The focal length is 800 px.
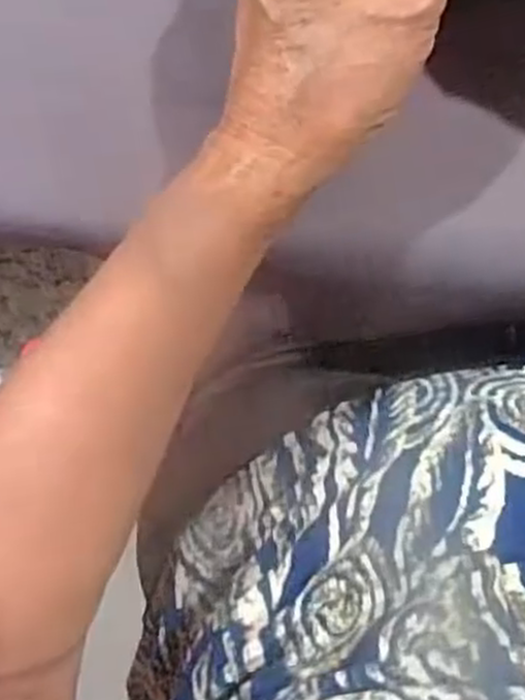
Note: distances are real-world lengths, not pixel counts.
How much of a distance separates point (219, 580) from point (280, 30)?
0.740 ft

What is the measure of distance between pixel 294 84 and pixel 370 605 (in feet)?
0.593

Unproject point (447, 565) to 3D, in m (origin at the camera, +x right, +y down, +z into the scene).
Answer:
(0.065, 0.073, 0.282)

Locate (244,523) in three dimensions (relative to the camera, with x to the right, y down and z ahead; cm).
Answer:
(-0.6, 7.1, 34.8)

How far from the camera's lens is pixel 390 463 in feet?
1.016

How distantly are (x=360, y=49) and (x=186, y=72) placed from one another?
3.87 inches

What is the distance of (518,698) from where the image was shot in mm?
216

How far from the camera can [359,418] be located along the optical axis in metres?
0.346

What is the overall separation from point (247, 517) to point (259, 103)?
0.183 metres

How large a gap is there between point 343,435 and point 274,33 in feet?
0.573

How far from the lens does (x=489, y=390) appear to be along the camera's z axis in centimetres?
32.4

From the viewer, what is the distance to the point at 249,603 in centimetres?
30.7

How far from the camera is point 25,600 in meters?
0.286

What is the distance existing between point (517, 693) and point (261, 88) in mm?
182

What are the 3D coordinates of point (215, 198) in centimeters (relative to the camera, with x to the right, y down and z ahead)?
(-1.4, -4.6, 24.0)

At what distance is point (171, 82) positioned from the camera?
0.985 feet

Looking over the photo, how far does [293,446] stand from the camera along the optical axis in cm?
35.7

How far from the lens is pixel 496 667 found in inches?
9.34
